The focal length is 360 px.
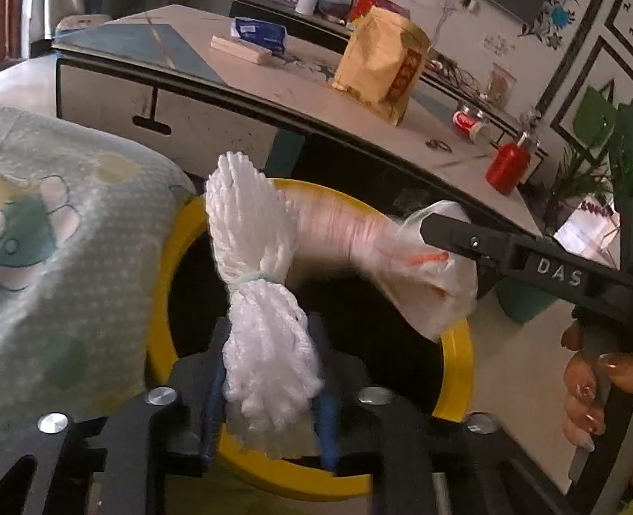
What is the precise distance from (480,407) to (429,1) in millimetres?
2066

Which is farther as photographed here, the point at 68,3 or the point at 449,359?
the point at 68,3

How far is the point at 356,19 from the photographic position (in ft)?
5.828

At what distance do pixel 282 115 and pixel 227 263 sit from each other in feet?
1.990

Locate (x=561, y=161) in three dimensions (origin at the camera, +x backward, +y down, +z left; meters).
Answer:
(-2.036, -0.642, -1.777)

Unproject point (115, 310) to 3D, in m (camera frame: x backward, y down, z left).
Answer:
(-0.139, 0.024, 0.088)

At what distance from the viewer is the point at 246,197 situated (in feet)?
0.493

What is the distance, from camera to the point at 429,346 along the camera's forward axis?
31.5 centimetres

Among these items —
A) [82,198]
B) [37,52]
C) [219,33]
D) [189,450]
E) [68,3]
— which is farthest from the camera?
[37,52]

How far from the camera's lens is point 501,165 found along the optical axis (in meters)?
0.801

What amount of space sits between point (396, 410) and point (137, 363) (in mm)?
130

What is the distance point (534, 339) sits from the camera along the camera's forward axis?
49.23 inches

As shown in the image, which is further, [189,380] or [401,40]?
[401,40]

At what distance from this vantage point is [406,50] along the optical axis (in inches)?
26.97

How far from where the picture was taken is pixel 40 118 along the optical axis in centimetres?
18.3

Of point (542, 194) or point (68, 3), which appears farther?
point (542, 194)

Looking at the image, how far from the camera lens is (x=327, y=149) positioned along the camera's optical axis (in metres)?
0.707

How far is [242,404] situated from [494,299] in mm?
1413

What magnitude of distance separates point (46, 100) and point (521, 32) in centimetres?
259.4

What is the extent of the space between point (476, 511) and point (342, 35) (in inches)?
77.81

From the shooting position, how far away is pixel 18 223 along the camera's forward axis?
0.130m

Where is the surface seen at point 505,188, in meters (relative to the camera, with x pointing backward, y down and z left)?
(-0.824, -0.171, -0.497)

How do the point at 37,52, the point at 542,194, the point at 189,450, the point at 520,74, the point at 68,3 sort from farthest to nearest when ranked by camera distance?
the point at 542,194
the point at 520,74
the point at 37,52
the point at 68,3
the point at 189,450
